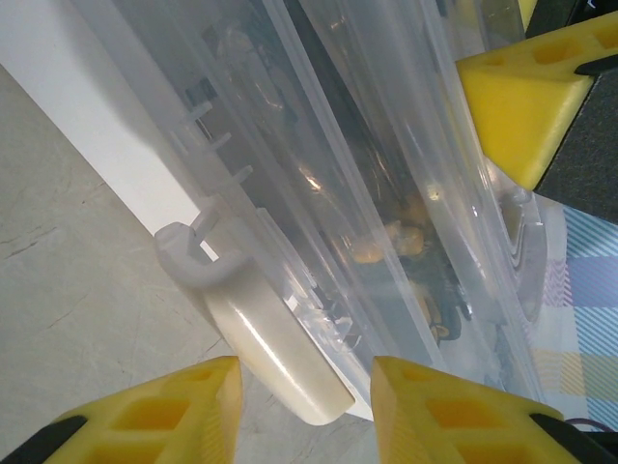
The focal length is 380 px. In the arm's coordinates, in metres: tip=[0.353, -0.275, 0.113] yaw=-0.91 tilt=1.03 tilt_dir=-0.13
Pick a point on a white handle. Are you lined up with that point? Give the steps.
White handle: at (270, 338)
Spot straight below the gripper: (306, 376)
Offset right in the picture: about -0.012 m
Offset up in the picture: about 0.009 m
Picture right, in the arm's axes = (cos(yaw), sin(yaw)) = (cos(-0.91), sin(-0.91)) = (0.614, -0.790)
Picture up, in the arm's axes = (-sin(yaw), cos(yaw)) = (0.790, 0.614)
Move = offset right * picture right + offset up * picture up = -0.012 * (0.614, -0.790) + 0.009 * (0.790, 0.614) = (0.000, 0.015) m
New position = tip + move = (0.353, -0.275) + (0.000, 0.015) = (0.353, -0.260) m
Length of the move = sqrt(0.000^2 + 0.015^2) = 0.015 m
Lined up (within 0.02 m)? 0.015 < 0.02, so yes
